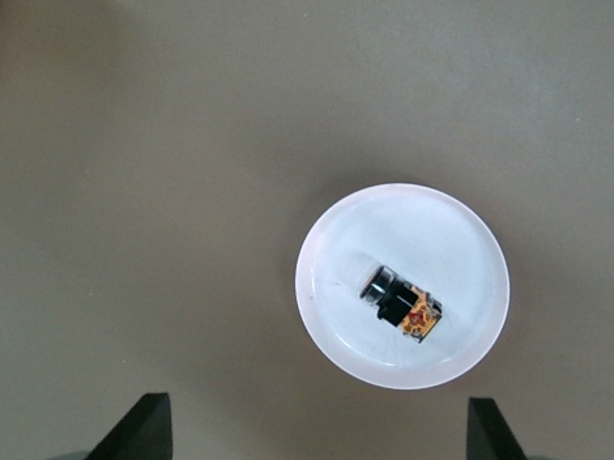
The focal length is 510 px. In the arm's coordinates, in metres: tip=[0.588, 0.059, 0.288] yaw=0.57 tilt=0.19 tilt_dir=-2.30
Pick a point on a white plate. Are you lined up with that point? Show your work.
White plate: at (410, 229)
Spot straight below the gripper: (402, 239)
Offset right in the picture ≈ 0.007 m
Offset up in the picture ≈ 0.010 m
Picture right, in the arm's axes = (cos(yaw), sin(yaw)) = (cos(0.57), sin(0.57)) = (0.842, 0.540)
Picture up, in the arm's axes = (-sin(yaw), cos(yaw)) = (-0.540, 0.842)
Move = offset right × picture right + offset up × picture up = 0.007 × (0.842, 0.540) + 0.010 × (-0.540, 0.842) = (0.000, 0.012) m
Goal = tip + move = (0.588, 0.059) + (0.000, 0.012) = (0.588, 0.071) m
Distance to move = √(0.000² + 0.012²) = 0.012 m
Lined up (within 0.02 m)? 0.012 < 0.02, so yes
